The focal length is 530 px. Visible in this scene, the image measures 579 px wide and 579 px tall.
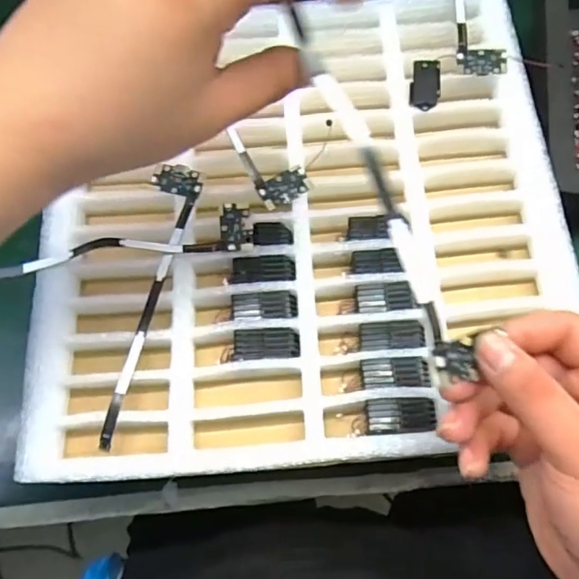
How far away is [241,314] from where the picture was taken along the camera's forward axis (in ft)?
1.098

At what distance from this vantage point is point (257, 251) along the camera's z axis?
1.131ft

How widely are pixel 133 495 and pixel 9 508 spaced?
0.296 ft

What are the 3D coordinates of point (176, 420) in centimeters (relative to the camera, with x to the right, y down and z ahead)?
(-6.6, 7.7, 31.1)

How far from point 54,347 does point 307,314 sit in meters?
0.156

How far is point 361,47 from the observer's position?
1.346ft

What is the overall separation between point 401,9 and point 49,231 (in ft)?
1.007

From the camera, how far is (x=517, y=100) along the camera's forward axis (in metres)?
0.374

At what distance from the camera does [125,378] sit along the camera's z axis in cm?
31.5

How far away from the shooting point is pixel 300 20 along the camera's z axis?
227 mm

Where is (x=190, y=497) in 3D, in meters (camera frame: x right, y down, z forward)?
(-0.069, 0.145, 0.371)

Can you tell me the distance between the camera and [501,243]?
36.0 cm

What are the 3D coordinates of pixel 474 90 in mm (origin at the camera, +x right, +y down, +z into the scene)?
(134, -144, 380)

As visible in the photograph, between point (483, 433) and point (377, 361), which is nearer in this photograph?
point (483, 433)

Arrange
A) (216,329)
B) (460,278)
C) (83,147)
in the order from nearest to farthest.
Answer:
(83,147), (216,329), (460,278)

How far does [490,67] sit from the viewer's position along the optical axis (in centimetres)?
37.8

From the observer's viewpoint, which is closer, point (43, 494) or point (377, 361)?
point (377, 361)

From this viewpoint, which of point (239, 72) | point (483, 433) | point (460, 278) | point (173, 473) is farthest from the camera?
point (460, 278)

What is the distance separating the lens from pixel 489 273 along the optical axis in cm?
36.0

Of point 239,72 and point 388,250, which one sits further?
point 388,250

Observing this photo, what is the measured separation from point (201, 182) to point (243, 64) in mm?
143

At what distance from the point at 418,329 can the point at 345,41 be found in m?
0.239

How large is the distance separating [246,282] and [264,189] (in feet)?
0.215
